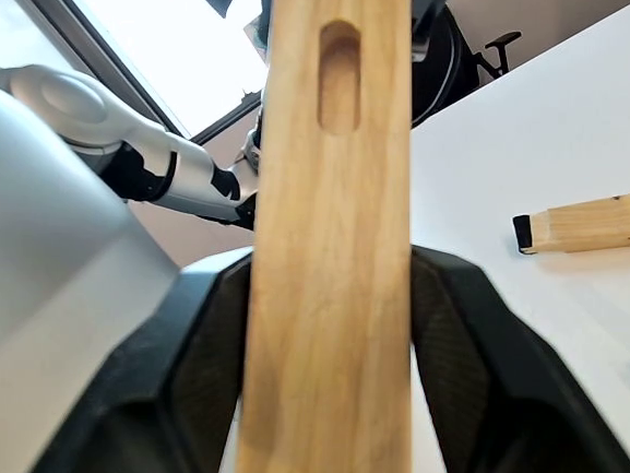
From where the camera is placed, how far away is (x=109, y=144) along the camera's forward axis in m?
0.300

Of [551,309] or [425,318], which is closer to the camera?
[425,318]

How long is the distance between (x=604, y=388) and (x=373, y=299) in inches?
7.89

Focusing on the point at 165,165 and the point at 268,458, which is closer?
the point at 268,458

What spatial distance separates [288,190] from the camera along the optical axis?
3.41 inches

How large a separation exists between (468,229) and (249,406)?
0.346 m

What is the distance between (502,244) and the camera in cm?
32.1

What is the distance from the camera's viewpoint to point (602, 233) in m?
0.250

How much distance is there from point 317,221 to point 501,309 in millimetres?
45

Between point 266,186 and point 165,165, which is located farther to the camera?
point 165,165

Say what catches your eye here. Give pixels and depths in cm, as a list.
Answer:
- leg (331, 240): 8.4 cm

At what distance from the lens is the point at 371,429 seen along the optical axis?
7.7 cm

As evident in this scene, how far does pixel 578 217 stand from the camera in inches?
10.45

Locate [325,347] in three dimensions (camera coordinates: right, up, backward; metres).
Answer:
(0.003, -0.027, -0.079)

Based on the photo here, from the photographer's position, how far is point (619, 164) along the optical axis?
31.4 centimetres

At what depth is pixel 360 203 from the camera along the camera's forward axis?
0.085 metres

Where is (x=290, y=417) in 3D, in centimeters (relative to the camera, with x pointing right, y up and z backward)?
(-0.6, -4.2, -7.6)

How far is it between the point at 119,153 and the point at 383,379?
1.063ft
